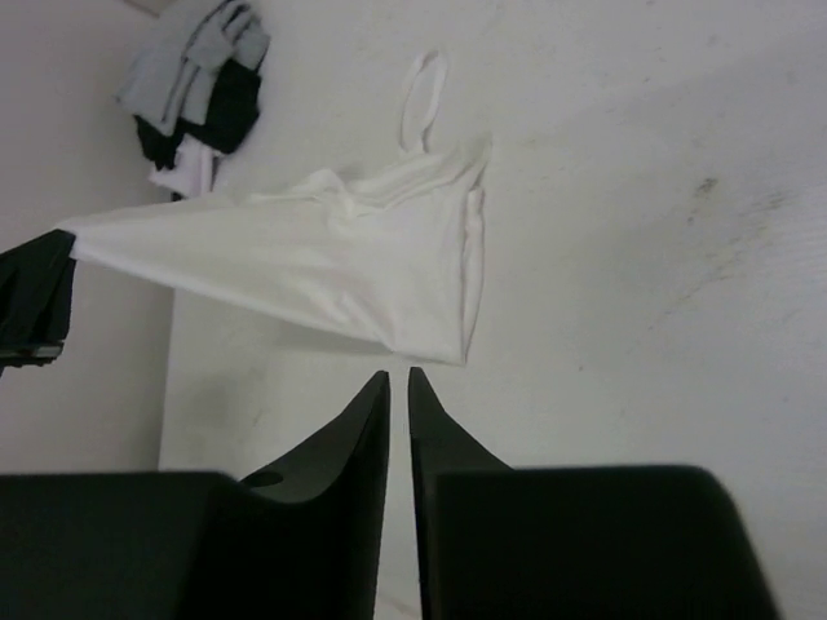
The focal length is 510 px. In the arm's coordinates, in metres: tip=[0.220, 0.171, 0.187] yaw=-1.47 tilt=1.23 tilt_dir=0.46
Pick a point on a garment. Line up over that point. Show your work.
Garment: pixel (375, 257)
Spot straight below the gripper: (641, 396)
Offset right in the picture ≈ -0.195 m
Offset up in the picture ≈ 0.121 m
Picture right, in the arm's axes = (cos(yaw), sin(yaw)) = (cos(-1.47), sin(-1.47)) = (0.101, -0.995)
Picture up, in the arm's axes = (-sin(yaw), cos(yaw)) = (0.995, 0.101)
Move = offset right * picture right + offset up * picture up = -0.195 * (0.101, -0.995) + 0.121 * (0.995, 0.101) = (0.101, 0.206) m
New position = tip + move = (0.220, 0.171) + (0.101, 0.206) = (0.321, 0.377) m
Length of the move = sqrt(0.101^2 + 0.206^2) = 0.229 m
Lined up before the move (within 0.02 m)? 0.229 >= 0.02, so no
